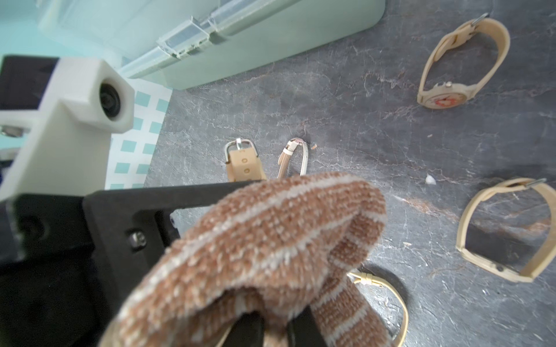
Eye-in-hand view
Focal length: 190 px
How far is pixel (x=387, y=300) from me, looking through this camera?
20.6 centimetres
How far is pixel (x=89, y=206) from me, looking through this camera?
7.6 centimetres
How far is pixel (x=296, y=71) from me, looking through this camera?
28.4 centimetres
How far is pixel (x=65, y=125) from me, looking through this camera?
9.2 centimetres
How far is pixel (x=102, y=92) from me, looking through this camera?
10.6 centimetres
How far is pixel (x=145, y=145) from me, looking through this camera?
51.6 centimetres
